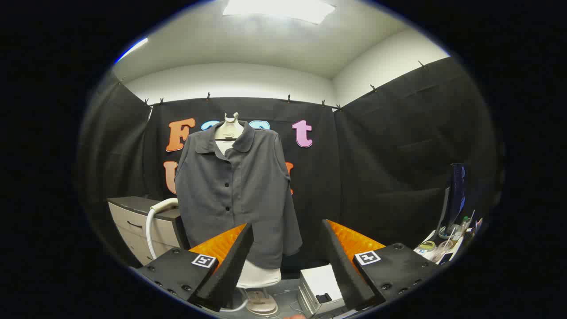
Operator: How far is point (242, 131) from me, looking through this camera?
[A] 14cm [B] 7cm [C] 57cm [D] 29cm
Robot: C
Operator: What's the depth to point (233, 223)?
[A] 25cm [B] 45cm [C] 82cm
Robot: B
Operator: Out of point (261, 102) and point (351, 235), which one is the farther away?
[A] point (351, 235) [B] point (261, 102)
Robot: B
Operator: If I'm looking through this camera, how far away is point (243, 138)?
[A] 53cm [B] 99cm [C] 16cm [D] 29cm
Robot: A
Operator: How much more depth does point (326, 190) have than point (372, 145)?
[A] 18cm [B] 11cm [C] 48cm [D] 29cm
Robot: A
